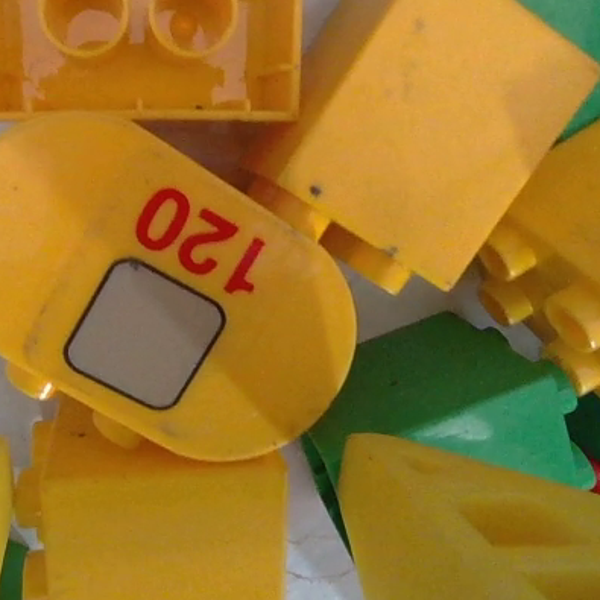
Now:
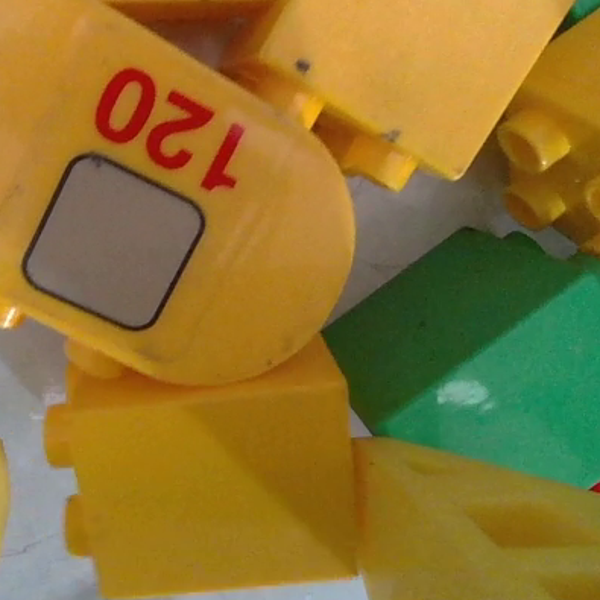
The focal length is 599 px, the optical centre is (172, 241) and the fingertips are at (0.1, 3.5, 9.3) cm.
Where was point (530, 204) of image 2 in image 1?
[501, 303]
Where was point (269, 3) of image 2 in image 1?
[289, 124]
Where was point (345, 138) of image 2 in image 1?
[348, 243]
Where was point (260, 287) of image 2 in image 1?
[270, 378]
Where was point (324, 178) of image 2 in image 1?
[331, 287]
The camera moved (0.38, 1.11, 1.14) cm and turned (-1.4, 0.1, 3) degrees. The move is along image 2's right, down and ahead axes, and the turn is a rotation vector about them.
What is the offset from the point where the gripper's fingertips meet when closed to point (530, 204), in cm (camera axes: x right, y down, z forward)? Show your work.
Same point in image 1: (501, 303)
Lens distortion: small
With the camera's turn undone = (501, 303) rotated by (1.4, -0.1, -3) degrees = (501, 271)
Parallax in y = 271 - 204 = 67 px
Pixels from centre = 271 - 241 = 30 px
Depth = (focal length · move down - pixels from centre · move ahead) / parallax = (599 · 1.11 - 30 · 1.14) / 67 = (664.89 - 34.2) / 67 = 630.69 / 67 = 9.4 cm
Right of the camera = (x - centre x) · depth / focal length = (530 - 172) · 9.4 / 599 = 5.6 cm
Down from the camera = (y - centre y) · depth / focal length = (204 - 241) · 9.4 / 599 = -0.6 cm
From the fingertips = (right, down, depth) - fingertips = (5.6, -0.6, 9.4) - (0.1, 3.5, 9.3) = (5.5, -4.1, 0.1) cm
Between the fingers? no
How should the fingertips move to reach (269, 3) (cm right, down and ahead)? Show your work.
Same point in image 1: (289, 124)
Lens distortion: small
With the camera's turn undone = (289, 124) rotated by (1.4, -0.1, -3) degrees = (282, 103)
Parallax in y = 103 - 3 = 100 px
Pixels from centre = 103 - 241 = -138 px
Depth = (focal length · move down - pixels from centre · move ahead) / parallax = (599 · 1.11 - (-138) · 1.14) / 100 = (664.89 - (-157.32)) / 100 = 822.21 / 100 = 8.2 cm
Right of the camera = (x - centre x) · depth / focal length = (269 - 172) · 8.2 / 599 = 1.3 cm
Down from the camera = (y - centre y) · depth / focal length = (3 - 241) · 8.2 / 599 = -3.3 cm
From the fingertips = (right, down, depth) - fingertips = (1.3, -3.3, 8.2) - (0.1, 3.5, 9.3) = (1.2, -6.8, -1.1) cm
Between the fingers? no
